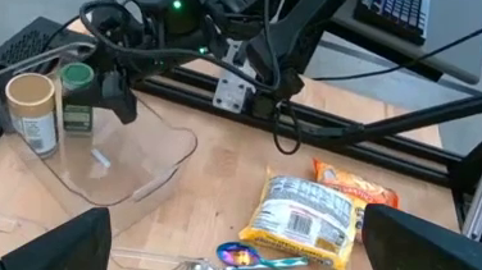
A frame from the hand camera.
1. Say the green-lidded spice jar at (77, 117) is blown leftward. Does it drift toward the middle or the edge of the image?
the edge
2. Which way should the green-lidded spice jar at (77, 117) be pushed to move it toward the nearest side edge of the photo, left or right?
left
